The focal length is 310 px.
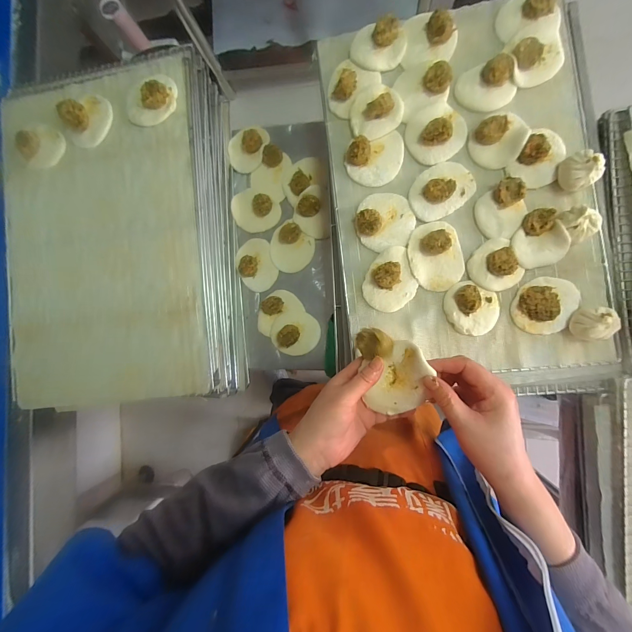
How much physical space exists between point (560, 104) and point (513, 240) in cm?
23.5

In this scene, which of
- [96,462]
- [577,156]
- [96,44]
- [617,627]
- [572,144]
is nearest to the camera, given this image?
[617,627]

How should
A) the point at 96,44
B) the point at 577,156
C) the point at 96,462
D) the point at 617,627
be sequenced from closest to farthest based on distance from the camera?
the point at 617,627
the point at 577,156
the point at 96,44
the point at 96,462

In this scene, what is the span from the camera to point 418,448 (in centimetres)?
48.5

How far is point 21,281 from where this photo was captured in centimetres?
58.3

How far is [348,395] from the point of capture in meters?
0.321

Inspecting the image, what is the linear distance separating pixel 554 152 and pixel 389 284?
318mm

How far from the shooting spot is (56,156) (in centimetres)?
56.9

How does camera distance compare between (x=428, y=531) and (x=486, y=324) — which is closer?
(x=428, y=531)

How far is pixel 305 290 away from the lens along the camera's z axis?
619mm

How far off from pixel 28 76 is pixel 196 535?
979 millimetres

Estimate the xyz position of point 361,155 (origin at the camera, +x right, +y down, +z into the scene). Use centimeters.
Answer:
(7.3, -25.9, 49.6)

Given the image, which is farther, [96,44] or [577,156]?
[96,44]

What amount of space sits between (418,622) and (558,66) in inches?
28.32

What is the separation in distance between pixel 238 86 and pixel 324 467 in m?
1.637

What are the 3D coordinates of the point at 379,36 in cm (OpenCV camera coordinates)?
(10.3, -45.6, 50.1)

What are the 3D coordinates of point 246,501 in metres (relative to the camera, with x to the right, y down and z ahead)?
(-0.068, 0.180, 0.299)

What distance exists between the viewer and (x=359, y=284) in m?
0.515

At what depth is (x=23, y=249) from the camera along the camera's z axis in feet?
1.905

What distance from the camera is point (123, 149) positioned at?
552 mm

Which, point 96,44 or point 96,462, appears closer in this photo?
point 96,44

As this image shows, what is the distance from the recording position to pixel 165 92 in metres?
0.528

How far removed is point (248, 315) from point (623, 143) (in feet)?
2.197
